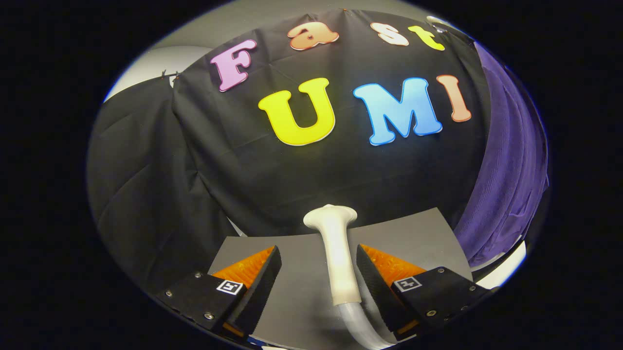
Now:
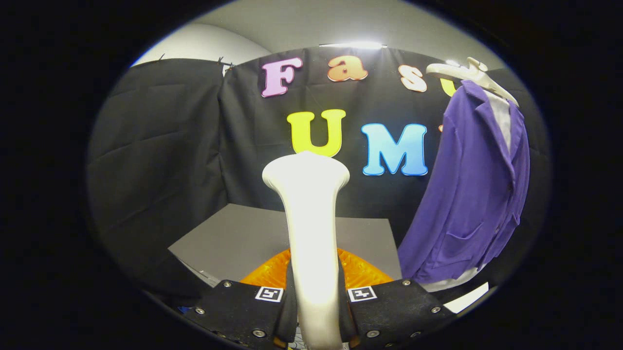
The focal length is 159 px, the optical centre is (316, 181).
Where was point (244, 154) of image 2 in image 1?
[225, 163]
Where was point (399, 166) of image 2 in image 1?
[410, 127]
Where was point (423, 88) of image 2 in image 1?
[405, 42]
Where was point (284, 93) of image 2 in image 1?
[245, 79]
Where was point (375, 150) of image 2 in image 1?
[378, 115]
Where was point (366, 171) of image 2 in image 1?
[374, 141]
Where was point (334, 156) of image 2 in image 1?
[330, 133]
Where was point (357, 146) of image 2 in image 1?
[355, 114]
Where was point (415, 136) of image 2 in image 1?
[418, 91]
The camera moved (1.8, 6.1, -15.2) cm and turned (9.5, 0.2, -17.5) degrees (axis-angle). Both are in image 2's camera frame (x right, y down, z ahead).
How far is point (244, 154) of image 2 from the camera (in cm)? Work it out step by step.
Match in image 1: (225, 163)
Lens distortion: too large to triangulate
Depth by eye ≈ 78.5 cm
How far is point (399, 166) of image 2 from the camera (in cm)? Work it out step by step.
Match in image 1: (410, 127)
Lens distortion: too large to triangulate
Depth by eye ≈ 75.8 cm
